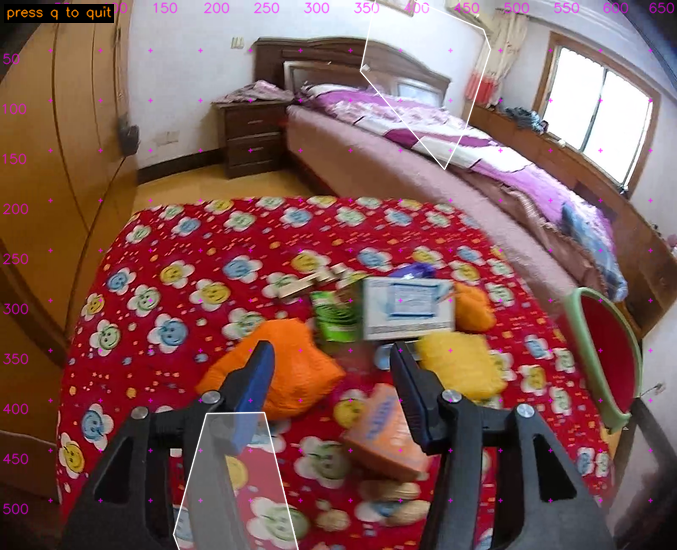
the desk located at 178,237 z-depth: 27.6 cm
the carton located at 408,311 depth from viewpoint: 20.7 cm
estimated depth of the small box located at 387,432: 12.3 cm
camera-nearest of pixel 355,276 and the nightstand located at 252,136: pixel 355,276
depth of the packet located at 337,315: 22.5 cm
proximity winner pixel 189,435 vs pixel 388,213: pixel 189,435
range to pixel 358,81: 164.8 cm
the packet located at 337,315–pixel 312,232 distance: 12.7 cm
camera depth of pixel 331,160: 116.2 cm
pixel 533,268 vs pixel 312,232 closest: pixel 312,232
